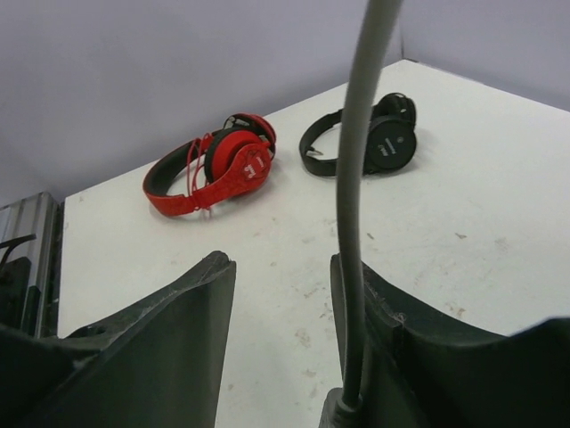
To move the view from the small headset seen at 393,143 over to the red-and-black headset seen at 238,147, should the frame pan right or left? left
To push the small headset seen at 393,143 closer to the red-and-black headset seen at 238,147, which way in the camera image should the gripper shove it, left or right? left
